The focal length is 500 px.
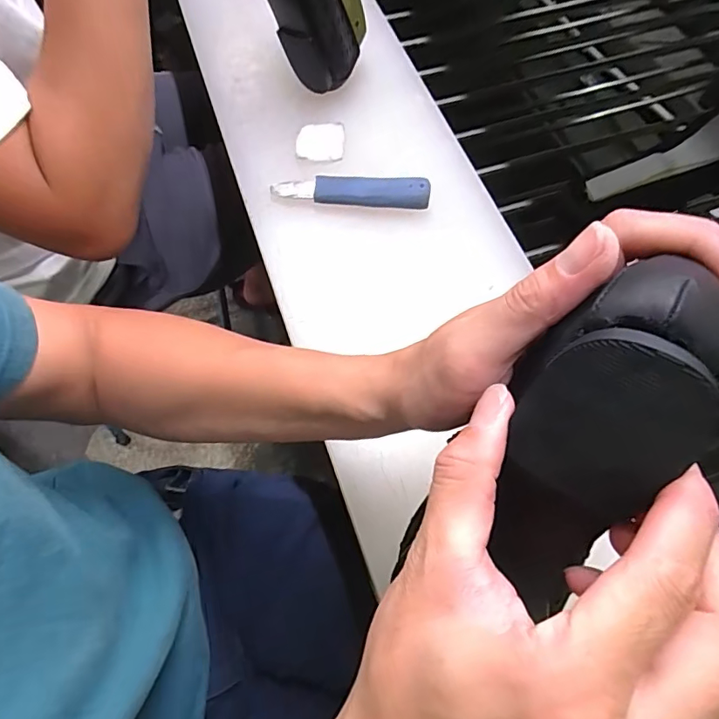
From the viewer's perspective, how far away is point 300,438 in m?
0.316

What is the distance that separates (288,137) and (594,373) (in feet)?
1.547

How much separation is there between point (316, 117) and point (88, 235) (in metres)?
0.282

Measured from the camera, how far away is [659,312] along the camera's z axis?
16.3cm

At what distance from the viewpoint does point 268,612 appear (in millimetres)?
436

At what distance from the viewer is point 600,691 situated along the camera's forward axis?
13.4 cm

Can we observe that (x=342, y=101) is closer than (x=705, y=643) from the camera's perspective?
No

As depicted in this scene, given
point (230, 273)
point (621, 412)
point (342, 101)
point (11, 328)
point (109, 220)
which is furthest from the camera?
point (230, 273)

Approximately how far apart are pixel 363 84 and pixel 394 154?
0.109 m

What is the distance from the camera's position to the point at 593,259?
175 millimetres

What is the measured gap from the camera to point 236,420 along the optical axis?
1.035 feet

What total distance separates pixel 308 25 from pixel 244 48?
145 millimetres

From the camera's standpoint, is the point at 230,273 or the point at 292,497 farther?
the point at 230,273

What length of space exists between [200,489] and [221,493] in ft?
0.069

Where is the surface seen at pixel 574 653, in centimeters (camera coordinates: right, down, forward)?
(6.0, 8.2, 13.9)

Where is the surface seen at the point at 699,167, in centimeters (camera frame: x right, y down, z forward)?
(36.4, -20.6, 53.4)

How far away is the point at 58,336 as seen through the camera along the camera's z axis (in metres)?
0.312

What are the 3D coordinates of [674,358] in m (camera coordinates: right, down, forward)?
(0.094, 0.000, 0.149)

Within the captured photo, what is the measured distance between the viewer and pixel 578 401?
173 mm

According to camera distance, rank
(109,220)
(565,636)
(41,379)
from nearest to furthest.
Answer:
(565,636)
(41,379)
(109,220)

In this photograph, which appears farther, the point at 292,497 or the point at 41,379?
the point at 292,497

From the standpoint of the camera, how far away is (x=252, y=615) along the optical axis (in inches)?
17.12

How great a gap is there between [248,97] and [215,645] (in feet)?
1.844
